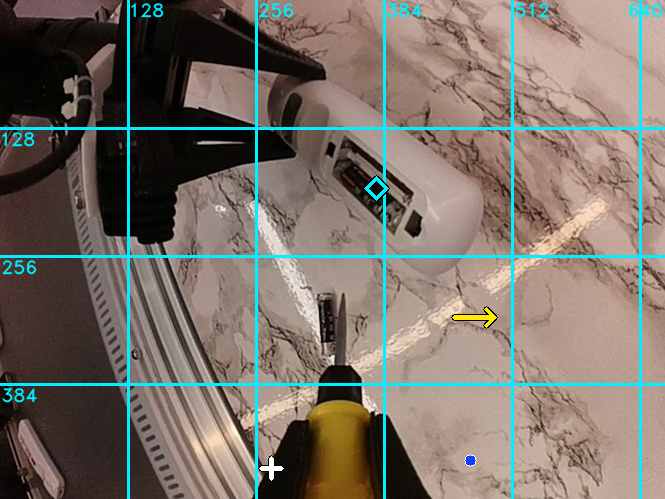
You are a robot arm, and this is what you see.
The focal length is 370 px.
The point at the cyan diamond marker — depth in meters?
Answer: Around 0.155 m
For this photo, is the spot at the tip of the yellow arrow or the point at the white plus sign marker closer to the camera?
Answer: The point at the white plus sign marker
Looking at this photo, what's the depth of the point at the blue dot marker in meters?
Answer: Around 0.205 m
